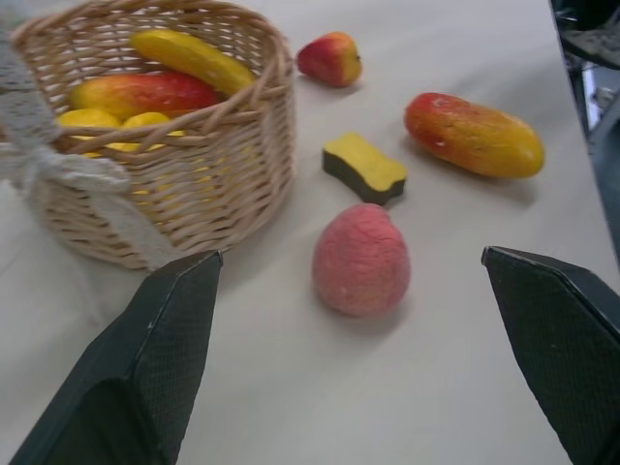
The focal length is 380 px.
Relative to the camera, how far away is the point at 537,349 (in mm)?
78

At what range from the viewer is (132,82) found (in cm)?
29.4

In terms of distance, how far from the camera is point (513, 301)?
3.43 inches

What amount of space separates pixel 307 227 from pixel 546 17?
1.614 ft

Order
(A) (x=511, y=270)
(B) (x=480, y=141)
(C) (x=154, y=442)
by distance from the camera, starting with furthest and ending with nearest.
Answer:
(B) (x=480, y=141) → (A) (x=511, y=270) → (C) (x=154, y=442)

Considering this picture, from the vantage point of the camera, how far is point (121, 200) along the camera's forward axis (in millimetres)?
184

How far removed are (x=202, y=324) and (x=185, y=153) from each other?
0.125 metres

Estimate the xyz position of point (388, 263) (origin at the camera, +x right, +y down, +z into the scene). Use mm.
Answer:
(41, 15, 197)

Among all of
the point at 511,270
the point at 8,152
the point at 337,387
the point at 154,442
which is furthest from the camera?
the point at 337,387

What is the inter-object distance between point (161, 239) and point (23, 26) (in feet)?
0.584

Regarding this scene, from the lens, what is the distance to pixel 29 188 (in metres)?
0.174

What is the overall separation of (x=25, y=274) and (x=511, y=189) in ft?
1.180

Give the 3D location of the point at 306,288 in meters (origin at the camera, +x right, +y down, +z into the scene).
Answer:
(-0.002, 0.034, 0.242)

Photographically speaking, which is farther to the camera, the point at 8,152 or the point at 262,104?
the point at 262,104

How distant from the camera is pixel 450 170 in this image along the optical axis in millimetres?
312

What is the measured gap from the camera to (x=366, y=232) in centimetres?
20.1

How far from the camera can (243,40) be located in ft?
1.005

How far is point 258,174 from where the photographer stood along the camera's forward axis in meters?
0.227

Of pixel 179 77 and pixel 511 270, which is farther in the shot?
pixel 179 77

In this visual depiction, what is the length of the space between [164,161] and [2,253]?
18.0 centimetres

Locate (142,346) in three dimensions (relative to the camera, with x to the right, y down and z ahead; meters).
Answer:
(-0.027, 0.018, 0.060)

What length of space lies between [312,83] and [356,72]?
1.95 inches

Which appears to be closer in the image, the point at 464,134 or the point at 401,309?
the point at 401,309
